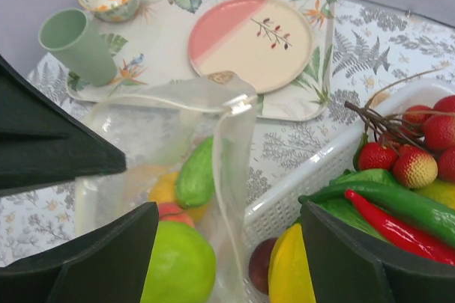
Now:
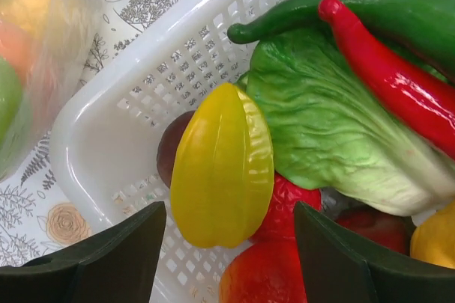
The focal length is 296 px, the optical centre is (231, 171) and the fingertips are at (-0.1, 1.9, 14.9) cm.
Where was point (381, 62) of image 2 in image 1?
[379, 216]
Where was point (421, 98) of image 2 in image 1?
[402, 233]
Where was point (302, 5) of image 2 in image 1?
[336, 189]
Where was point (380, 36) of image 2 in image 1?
[375, 204]
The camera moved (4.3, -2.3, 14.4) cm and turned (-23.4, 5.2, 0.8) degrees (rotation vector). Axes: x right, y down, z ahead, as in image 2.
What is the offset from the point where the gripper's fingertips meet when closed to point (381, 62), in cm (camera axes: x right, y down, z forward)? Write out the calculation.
Same point in image 1: (379, 216)
Lens distortion: small
Corrected for the turn = (379, 216) rotated by (23.4, -5.2, -0.8) degrees = (349, 92)
Parallax in x = 349 − 381 = -32 px
Pixels from centre = 349 − 231 = 118 px
Depth = (focal length × move right − pixels from centre × move ahead) / parallax = (296 × 4.3 − 118 × 14.4) / (-32) = (1272.8 − 1699.2) / (-32) = -426.4 / (-32) = 13.3 cm
Right of the camera = (x − centre x) × depth / focal length = (381 − 231) × 13.3 / 296 = 6.7 cm
Down from the camera = (y − centre y) × depth / focal length = (62 − 171) × 13.3 / 296 = -4.9 cm
From the fingertips = (right, down, depth) − fingertips = (6.7, -4.9, 13.3) − (-0.1, 1.9, 14.9) = (6.8, -6.8, -1.6) cm
Between the fingers? no
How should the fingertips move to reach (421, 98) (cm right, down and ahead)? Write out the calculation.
Same point in image 1: (402, 233)
Lens distortion: small
Corrected for the turn = (402, 233) rotated by (23.4, -5.2, -0.8) degrees = (368, 108)
Parallax in x = 368 − 421 = -53 px
Pixels from centre = 368 − 231 = 137 px
Depth = (focal length × move right − pixels from centre × move ahead) / parallax = (296 × 4.3 − 137 × 14.4) / (-53) = (1272.8 − 1972.8) / (-53) = -700 / (-53) = 13.2 cm
Right of the camera = (x − centre x) × depth / focal length = (421 − 231) × 13.2 / 296 = 8.5 cm
Down from the camera = (y − centre y) × depth / focal length = (98 − 171) × 13.2 / 296 = -3.3 cm
From the fingertips = (right, down, depth) − fingertips = (8.5, -3.3, 13.2) − (-0.1, 1.9, 14.9) = (8.6, -5.2, -1.7) cm
Between the fingers? no
